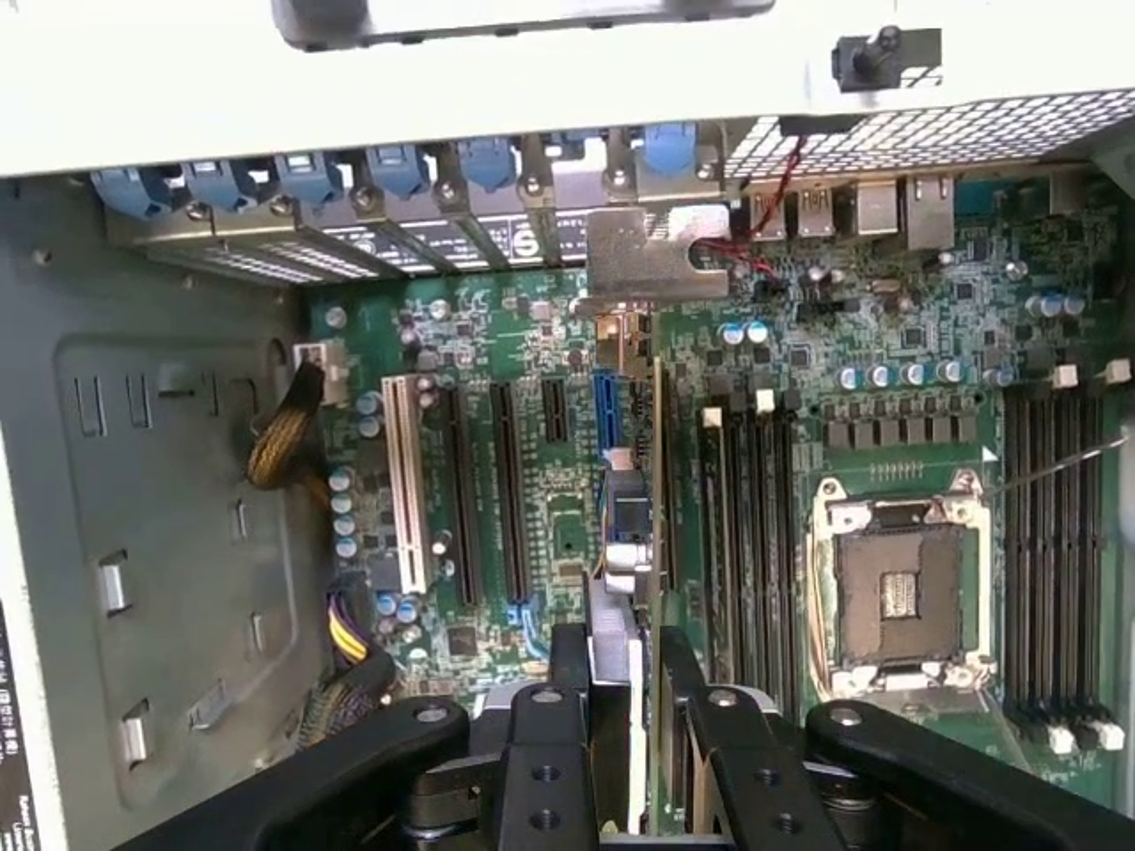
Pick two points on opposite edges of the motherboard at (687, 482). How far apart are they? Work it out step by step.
Physical size ≈ 31.8 cm
Edges: (330, 474), (1115, 493)
Apparent size = √((1115 − 330)² + (493 − 474)²) = 785 px
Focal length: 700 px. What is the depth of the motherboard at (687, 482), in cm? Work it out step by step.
Distance from the camera = focal length × physical size ÷ apparent size = 700 × 31.8 ÷ 785 = 28.4 cm
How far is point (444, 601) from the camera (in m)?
0.290
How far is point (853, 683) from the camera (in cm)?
28.7
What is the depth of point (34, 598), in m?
0.142
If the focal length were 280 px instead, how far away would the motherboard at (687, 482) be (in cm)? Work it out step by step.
Distance from the camera = focal length × physical size ÷ apparent size = 280 × 31.8 ÷ 785 = 11.3 cm
